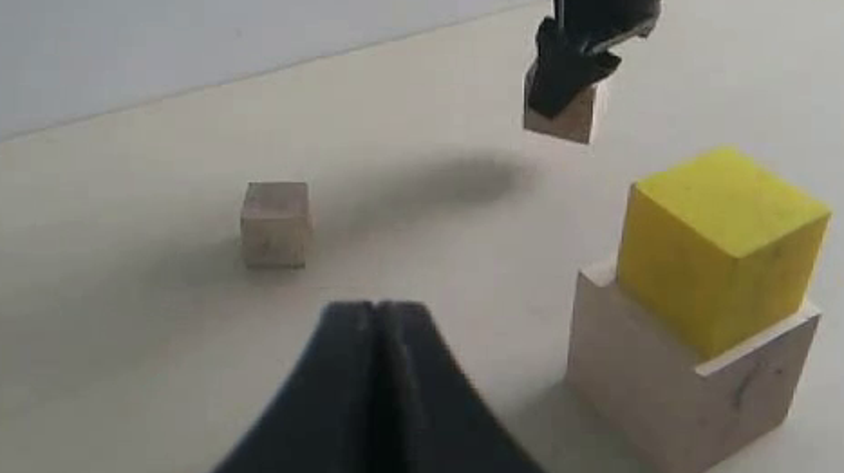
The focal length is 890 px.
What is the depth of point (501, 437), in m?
0.084
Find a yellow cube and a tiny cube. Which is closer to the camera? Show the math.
Yellow cube: pixel (722, 235), depth ≈ 37.4 cm
Tiny cube: pixel (275, 212), depth ≈ 55.6 cm
Depths: 37.4 < 55.6
Closer: yellow cube
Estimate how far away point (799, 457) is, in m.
0.443
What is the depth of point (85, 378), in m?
0.501
